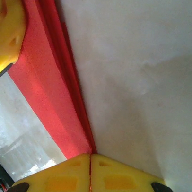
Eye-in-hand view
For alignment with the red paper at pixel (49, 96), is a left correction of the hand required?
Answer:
yes
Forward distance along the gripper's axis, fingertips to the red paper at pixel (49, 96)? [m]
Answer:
0.016m
